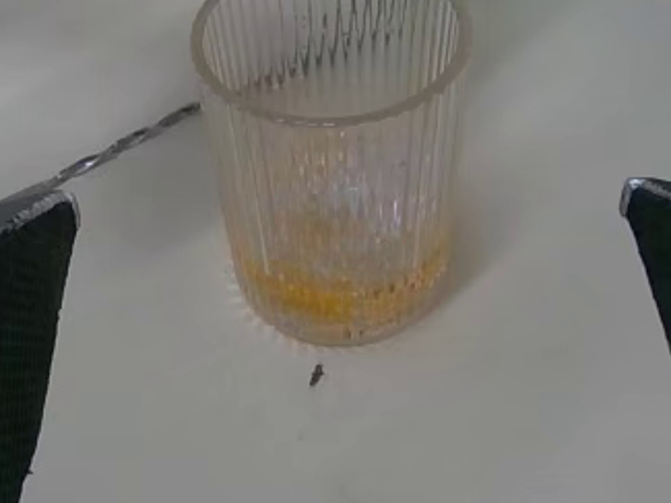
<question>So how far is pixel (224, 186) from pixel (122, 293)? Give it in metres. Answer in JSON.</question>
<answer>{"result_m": 0.060}</answer>
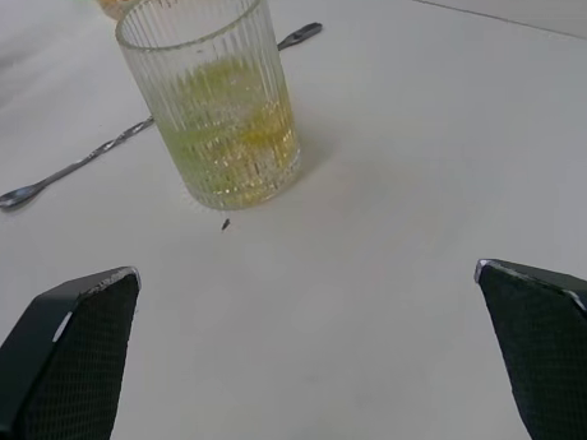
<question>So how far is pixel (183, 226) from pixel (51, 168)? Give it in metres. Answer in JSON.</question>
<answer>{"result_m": 0.115}</answer>
